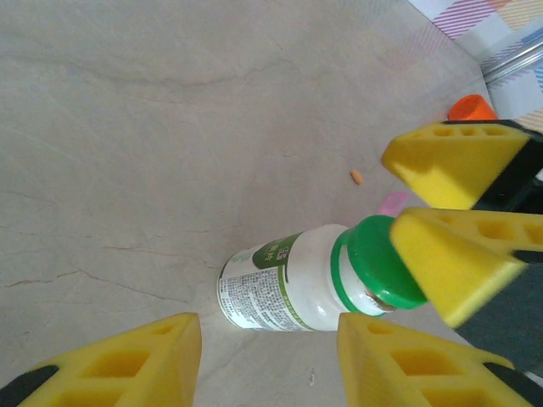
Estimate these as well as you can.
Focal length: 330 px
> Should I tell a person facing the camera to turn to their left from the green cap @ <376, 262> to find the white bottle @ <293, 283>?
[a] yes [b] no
[b]
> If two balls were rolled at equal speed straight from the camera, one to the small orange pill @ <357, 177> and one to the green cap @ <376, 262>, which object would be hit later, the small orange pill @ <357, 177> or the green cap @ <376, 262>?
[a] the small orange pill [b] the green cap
[a]
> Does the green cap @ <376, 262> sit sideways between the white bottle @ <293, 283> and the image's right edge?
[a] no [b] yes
[b]
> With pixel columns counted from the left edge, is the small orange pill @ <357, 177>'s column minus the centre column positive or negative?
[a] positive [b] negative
[a]
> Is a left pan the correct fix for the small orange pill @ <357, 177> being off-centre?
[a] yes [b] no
[b]
